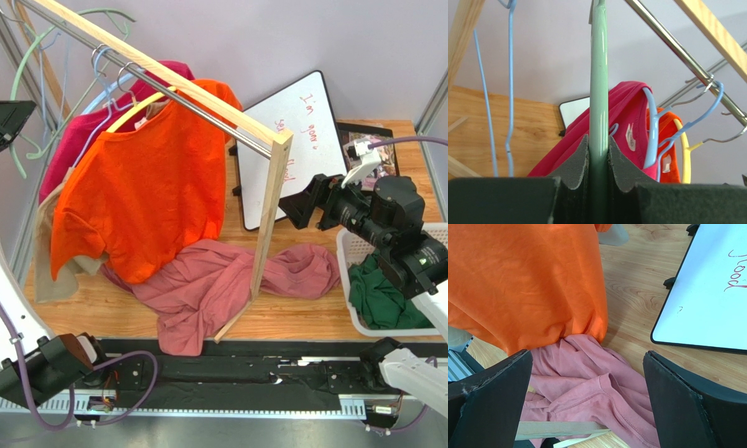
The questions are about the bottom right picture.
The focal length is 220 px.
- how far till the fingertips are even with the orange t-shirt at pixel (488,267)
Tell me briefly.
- Roughly 191 millimeters ahead of the tips.
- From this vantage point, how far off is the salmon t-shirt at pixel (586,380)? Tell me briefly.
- Approximately 410 millimeters.
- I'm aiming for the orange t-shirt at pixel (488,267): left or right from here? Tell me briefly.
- I'd say left.
